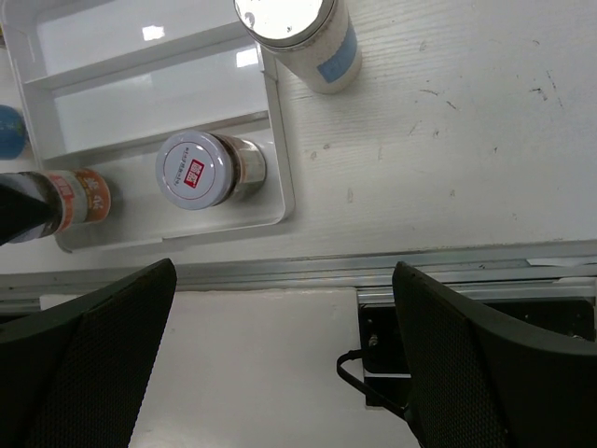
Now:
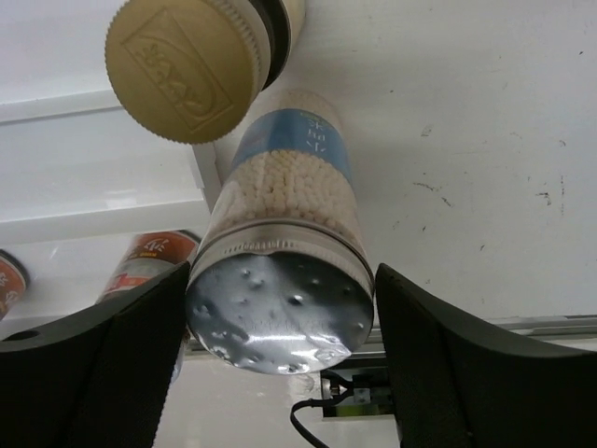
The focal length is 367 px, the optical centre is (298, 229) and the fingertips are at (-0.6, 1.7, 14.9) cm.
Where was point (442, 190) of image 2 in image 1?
[445, 95]
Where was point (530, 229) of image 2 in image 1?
[536, 126]
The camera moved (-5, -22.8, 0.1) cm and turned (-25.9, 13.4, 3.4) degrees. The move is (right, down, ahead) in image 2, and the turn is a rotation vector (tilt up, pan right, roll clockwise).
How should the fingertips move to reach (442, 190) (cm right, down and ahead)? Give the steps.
In image 1: (445, 95)
Lens distortion: small
With the camera's turn undone = (445, 95) rotated by (25.9, -13.4, -3.4) degrees = (367, -138)
Disparity in y = -138 - 190 = -328 px
Pixels from centre = -138 - 229 = -367 px
Depth = (focal length × move down - pixels from centre × move ahead) / disparity = (367 × (-22.8) - (-367) × 0.1) / (-328) = (-8367.6 - (-36.7)) / (-328) = -8330.9 / (-328) = 25.4 cm
Right of the camera = (x - centre x) × depth / focal length = (442 - 298) × 25.4 / 367 = 10.0 cm
Down from the camera = (y - centre y) × depth / focal length = (190 - 229) × 25.4 / 367 = -2.7 cm
Offset = (right, down, depth) - fingertips = (10.0, -2.7, 25.4) - (-0.6, 1.7, 14.9) = (10.6, -4.4, 10.5) cm
Is that point where the fingertips would close? no
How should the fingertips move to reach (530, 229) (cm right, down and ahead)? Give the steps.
In image 1: (536, 126)
Lens distortion: small
With the camera's turn undone = (536, 126) rotated by (25.9, -13.4, -3.4) degrees = (460, -81)
Disparity in y = -81 - 229 = -310 px
Pixels from centre = -81 - 229 = -310 px
Depth = (focal length × move down - pixels from centre × move ahead) / disparity = (367 × (-22.8) - (-310) × 0.1) / (-310) = (-8367.6 - (-31)) / (-310) = -8336.6 / (-310) = 26.9 cm
Right of the camera ≈ 17.2 cm
Down from the camera ≈ 0.0 cm
Offset = (right, down, depth) - fingertips = (17.2, 0.0, 26.9) - (-0.6, 1.7, 14.9) = (17.8, -1.7, 12.0) cm
Is that point where the fingertips would close? no
